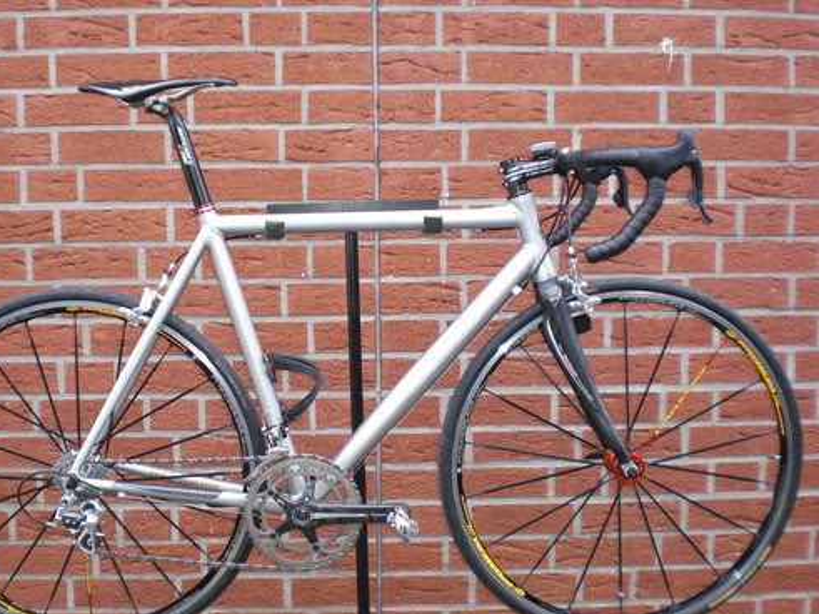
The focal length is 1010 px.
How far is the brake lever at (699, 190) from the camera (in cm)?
157.7
